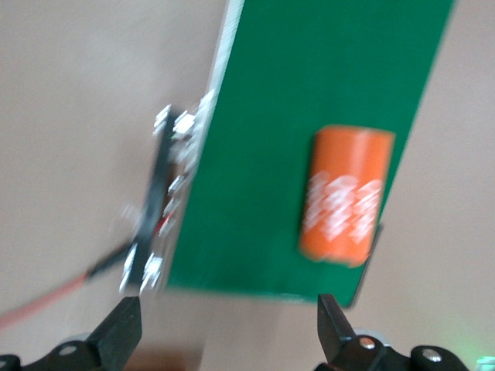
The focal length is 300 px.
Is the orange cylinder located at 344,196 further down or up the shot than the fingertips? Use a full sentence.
In the shot, the orange cylinder located at 344,196 appears further up.
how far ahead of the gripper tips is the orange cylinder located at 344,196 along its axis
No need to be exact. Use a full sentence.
Depth-wise, along the approach, the orange cylinder located at 344,196 lies in front of the fingers by 3 cm.
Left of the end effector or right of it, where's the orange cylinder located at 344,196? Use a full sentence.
Horizontally, the orange cylinder located at 344,196 is offset from the gripper to the right.
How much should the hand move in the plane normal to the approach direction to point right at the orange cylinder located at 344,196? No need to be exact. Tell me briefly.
Shift 7 cm to the right and 5 cm up.
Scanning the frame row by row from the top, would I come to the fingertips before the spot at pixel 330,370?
Yes.
